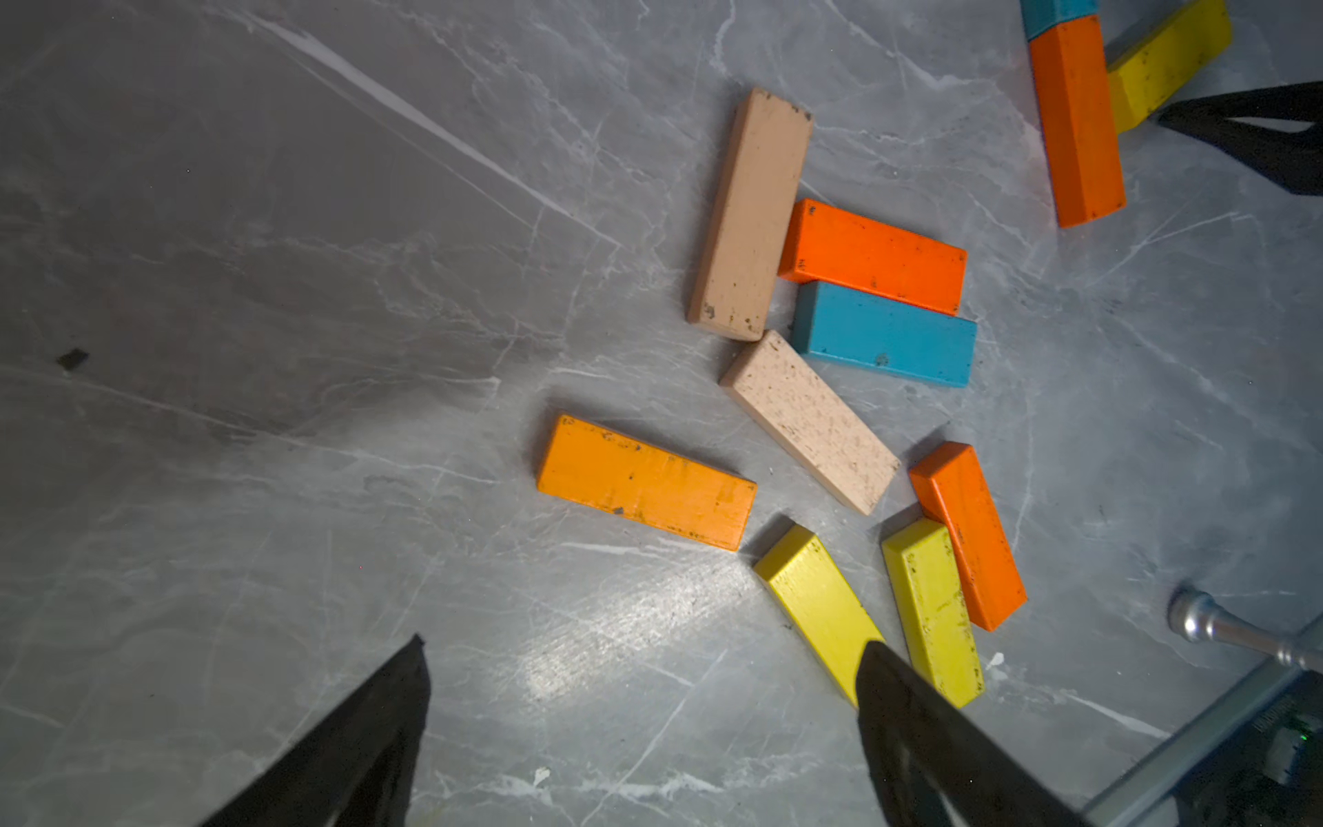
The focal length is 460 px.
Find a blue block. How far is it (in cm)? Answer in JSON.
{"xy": [856, 329], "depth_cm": 19.9}
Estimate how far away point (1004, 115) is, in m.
0.231
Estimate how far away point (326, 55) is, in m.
0.154
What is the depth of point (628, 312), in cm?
18.6
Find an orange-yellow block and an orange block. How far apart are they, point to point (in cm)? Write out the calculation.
Orange-yellow block: pixel (608, 472), depth ≈ 17.4 cm
Orange block: pixel (948, 480), depth ≈ 21.8 cm
Difference across the image ≈ 15.7 cm
Depth difference = 21.8 - 17.4 = 4.4 cm
Total distance = √(difference across the image² + depth difference²) = √(15.7² + 4.4²) = 16.3 cm
